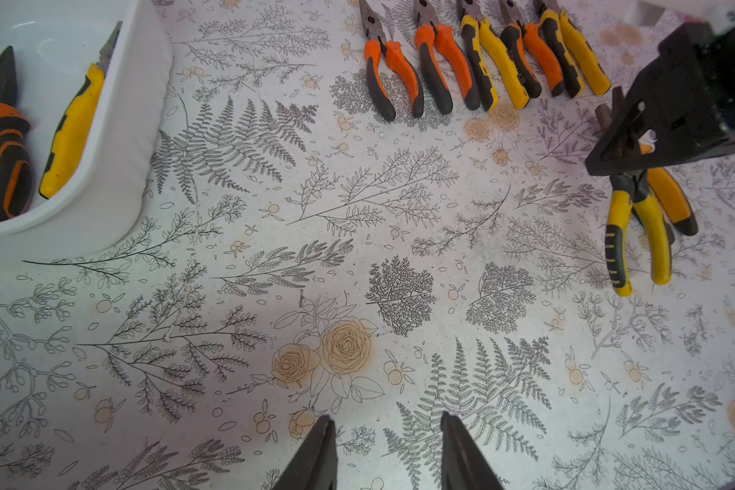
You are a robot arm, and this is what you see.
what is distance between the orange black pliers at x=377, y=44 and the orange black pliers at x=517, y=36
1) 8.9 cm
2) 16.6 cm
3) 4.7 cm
2) 16.6 cm
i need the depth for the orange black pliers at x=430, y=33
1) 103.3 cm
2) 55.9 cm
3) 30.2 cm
3) 30.2 cm
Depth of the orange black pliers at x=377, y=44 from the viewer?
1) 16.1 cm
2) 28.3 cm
2) 28.3 cm
